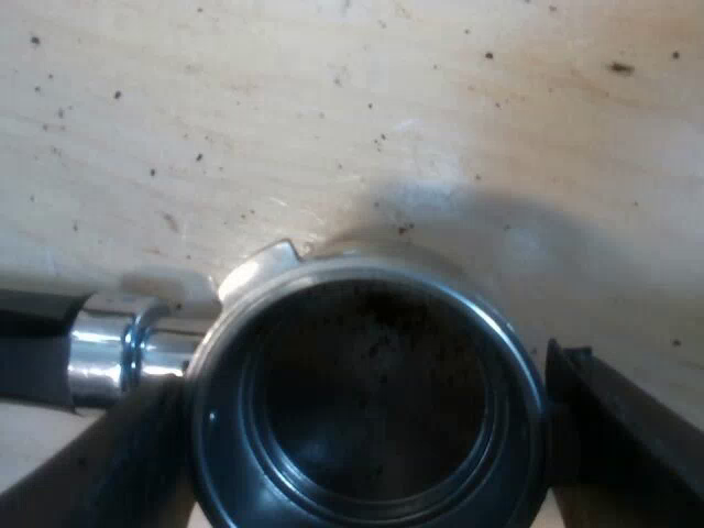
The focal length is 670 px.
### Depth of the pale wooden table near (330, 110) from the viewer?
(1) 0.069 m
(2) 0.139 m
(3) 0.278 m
(2)

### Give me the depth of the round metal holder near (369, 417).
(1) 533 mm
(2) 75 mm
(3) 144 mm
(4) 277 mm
(3)

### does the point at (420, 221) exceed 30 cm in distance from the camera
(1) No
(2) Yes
(1)

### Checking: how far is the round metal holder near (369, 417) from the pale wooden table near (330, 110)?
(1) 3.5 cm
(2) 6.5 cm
(2)

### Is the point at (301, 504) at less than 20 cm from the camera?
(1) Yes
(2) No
(1)

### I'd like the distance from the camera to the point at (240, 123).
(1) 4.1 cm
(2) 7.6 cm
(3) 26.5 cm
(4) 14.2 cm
(4)

